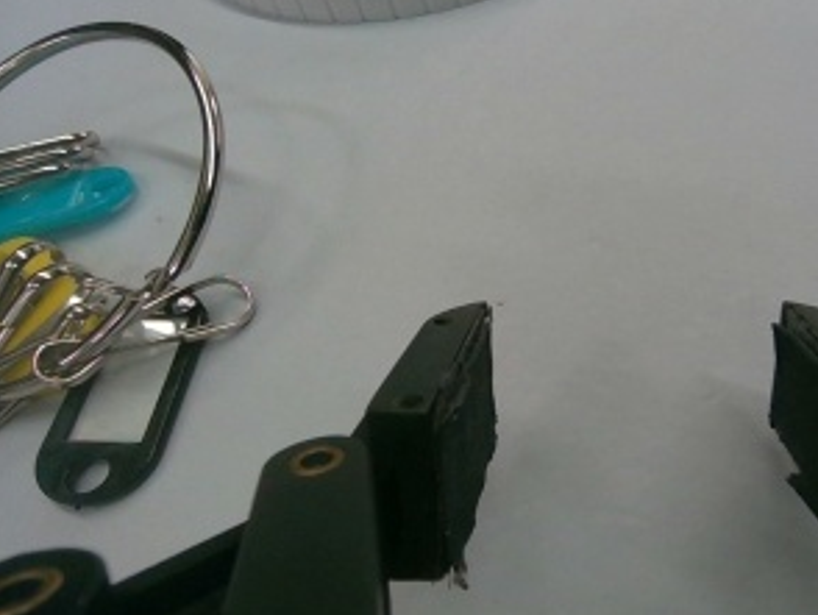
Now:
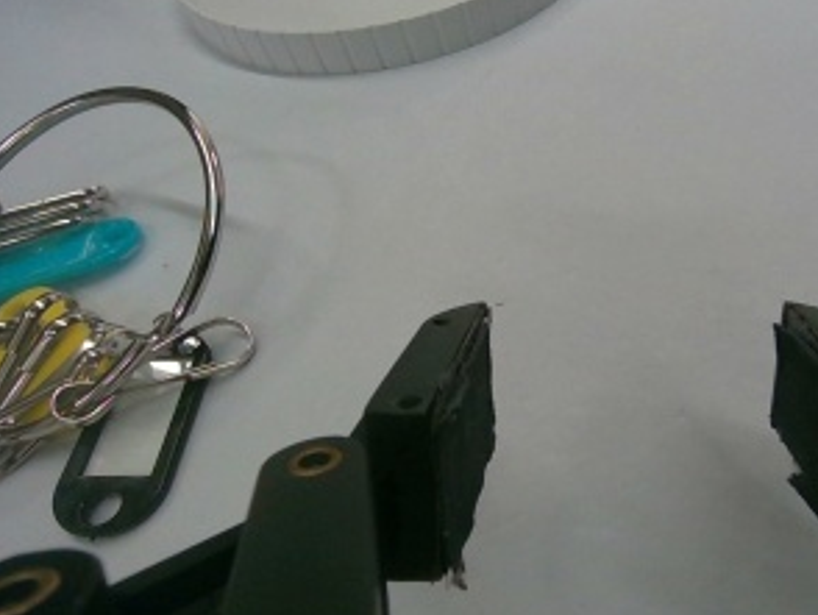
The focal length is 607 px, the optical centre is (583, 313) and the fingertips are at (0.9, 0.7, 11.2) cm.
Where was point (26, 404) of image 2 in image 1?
[6, 362]
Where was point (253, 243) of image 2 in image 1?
[253, 198]
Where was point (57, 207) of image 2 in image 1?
[43, 151]
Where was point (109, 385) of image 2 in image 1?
[97, 344]
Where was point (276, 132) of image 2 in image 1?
[280, 81]
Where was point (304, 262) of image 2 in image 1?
[308, 221]
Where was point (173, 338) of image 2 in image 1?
[167, 296]
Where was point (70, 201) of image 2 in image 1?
[58, 146]
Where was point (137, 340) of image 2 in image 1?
[127, 297]
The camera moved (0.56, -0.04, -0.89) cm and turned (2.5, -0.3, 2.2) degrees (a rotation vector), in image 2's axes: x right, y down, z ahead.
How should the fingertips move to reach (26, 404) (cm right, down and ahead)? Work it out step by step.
Same point in image 1: (6, 362)
Lens distortion: small
Without the rotation = (6, 362) rotated by (-2.5, 0.3, -2.2) degrees = (12, 411)
Shift in x = 12 - 26 = -14 px
Pixels from centre = 12 - 583 = -571 px
Depth = (focal length × move right - pixels from centre × move ahead) / shift = (607 × 0.56 - (-571) × (-0.89)) / (-14) = (339.92 - 508.19) / (-14) = -168.27 / (-14) = 12.0 cm
Right of the camera = (x - centre x) × depth / focal length = (26 - 583) × 12.0 / 607 = -11.0 cm
Down from the camera = (y - centre y) × depth / focal length = (404 - 313) × 12.0 / 607 = 1.8 cm
Offset = (right, down, depth) - fingertips = (-11.0, 1.8, 12.0) - (0.9, 0.7, 11.2) = (-11.9, 1.1, 0.8) cm
If I closed now, would that point be between the fingertips? no
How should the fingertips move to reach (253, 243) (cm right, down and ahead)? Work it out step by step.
Same point in image 1: (253, 198)
Lens distortion: small
Without the rotation = (253, 198) rotated by (-2.5, 0.3, -2.2) degrees = (256, 238)
Shift in y = 238 - 243 = -5 px, too small to triangulate
Estimated depth ≈ 16.5 cm
Right of the camera = (x - centre x) × depth / focal length = (253 - 583) × 16.5 / 607 = -9.0 cm
Down from the camera = (y - centre y) × depth / focal length = (243 - 313) × 16.5 / 607 = -1.9 cm
Offset = (right, down, depth) - fingertips = (-9.0, -1.9, 16.5) - (0.9, 0.7, 11.2) = (-9.9, -2.6, 5.3) cm
If I closed now, would that point be between the fingertips? no
